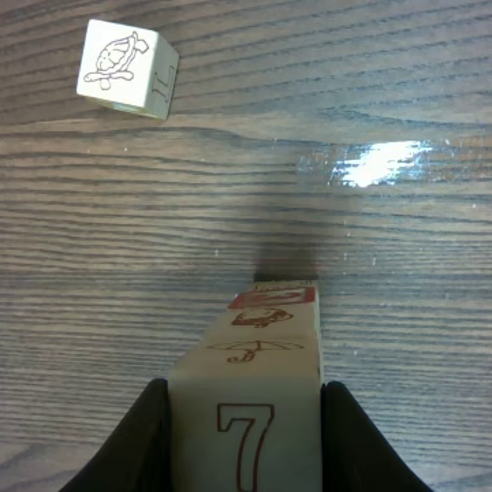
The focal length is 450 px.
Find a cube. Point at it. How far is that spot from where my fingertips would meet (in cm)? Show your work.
Where the fingertips would meet: at (261, 407), depth ≈ 9.5 cm
Cube: at (127, 70), depth ≈ 17.7 cm
Ahead = object depth - fingertip depth = 17.7 - 9.5 = 8.2 cm
Right of the fingertips ≈ -5.4 cm
Down from the fingertips ≈ -10.5 cm
Distance = sqrt(ahead^2 + right^2 + down^2) = sqrt(8.2^2 + (-5.4)^2 + (-10.5)^2) = 14.4 cm
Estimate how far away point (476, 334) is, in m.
0.197
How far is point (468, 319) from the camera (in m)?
0.197
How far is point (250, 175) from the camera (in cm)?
20.4
